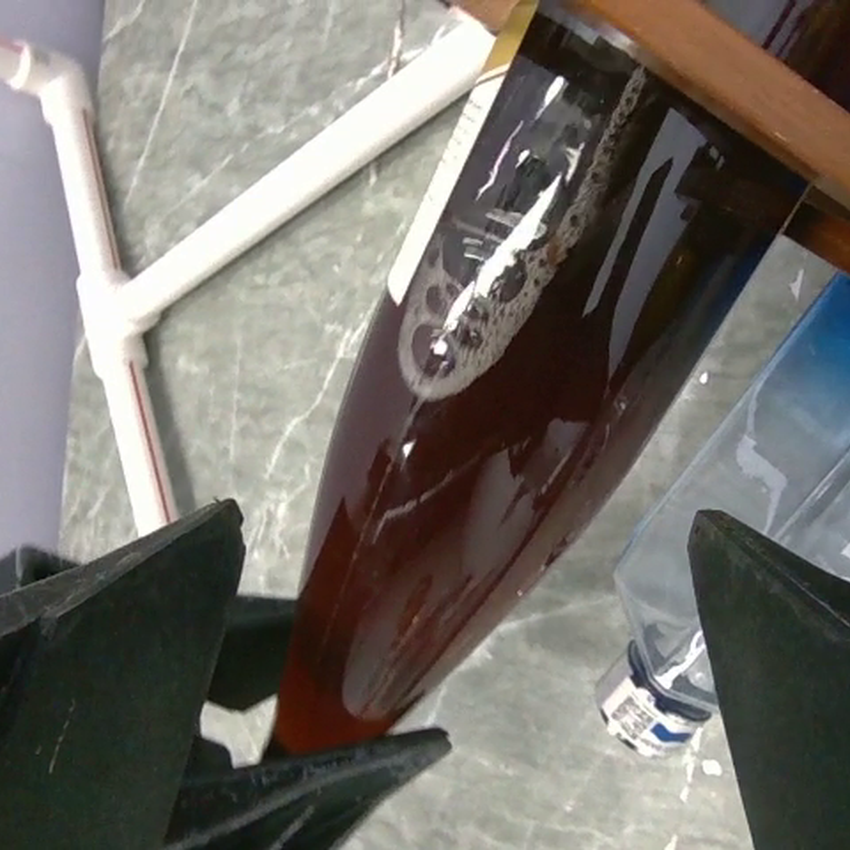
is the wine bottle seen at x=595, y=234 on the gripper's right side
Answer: yes
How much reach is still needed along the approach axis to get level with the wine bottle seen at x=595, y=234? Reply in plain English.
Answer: Measured along the approach axis, the fingertips are short of the wine bottle seen at x=595, y=234 by 0.047 m.
